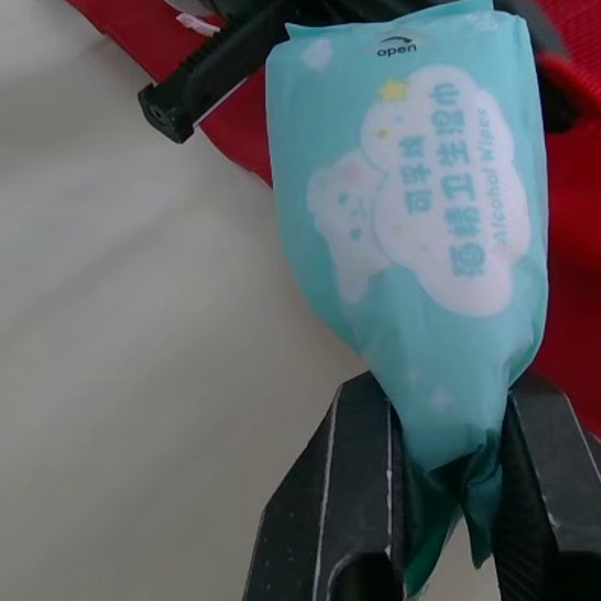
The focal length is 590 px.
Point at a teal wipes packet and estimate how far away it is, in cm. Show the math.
Position in the image: (407, 131)
Opposite edges: (318, 313), (546, 282)
Apparent span = √((546 - 318)² + (313 - 282)²) = 230 px
Physical span ≈ 3.3 cm
Distance = focal length × physical span / apparent span = 590 × 3.3 / 230 = 8.5 cm
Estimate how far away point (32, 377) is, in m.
0.184
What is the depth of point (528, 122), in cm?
9.2
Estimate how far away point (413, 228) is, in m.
0.079
